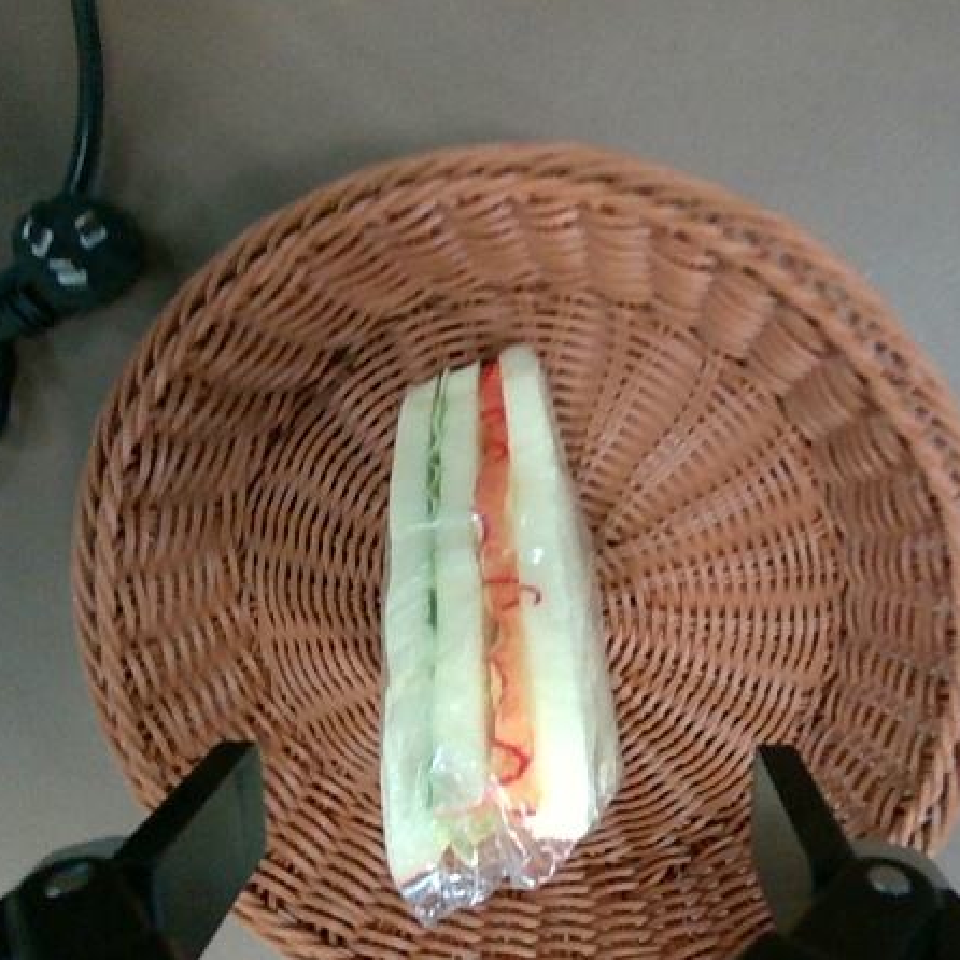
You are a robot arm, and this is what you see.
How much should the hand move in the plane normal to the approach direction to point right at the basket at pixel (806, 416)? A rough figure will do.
Right: 9 cm, up: 6 cm
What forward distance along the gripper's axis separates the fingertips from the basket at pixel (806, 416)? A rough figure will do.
12 cm
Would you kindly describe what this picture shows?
A plastic-wrapped sandwich lies in a round brown wicker basket on a grey surface, with a black plug and cable at the left and dark gripper fingers at the bottom corners.
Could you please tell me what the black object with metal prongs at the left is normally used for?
Connecting to electrical power
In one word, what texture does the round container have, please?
Woven
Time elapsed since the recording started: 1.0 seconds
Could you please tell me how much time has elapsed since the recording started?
1.0 seconds
